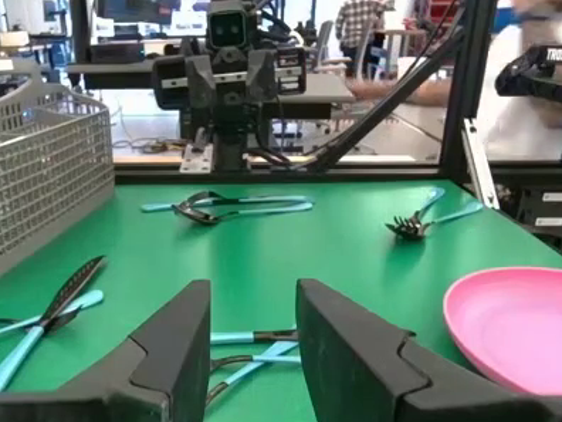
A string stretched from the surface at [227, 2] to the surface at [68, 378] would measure 46.6 cm.
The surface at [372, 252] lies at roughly 53.1 cm from the camera.
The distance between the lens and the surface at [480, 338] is 37.9 cm.
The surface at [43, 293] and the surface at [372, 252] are 34.9 cm apart.
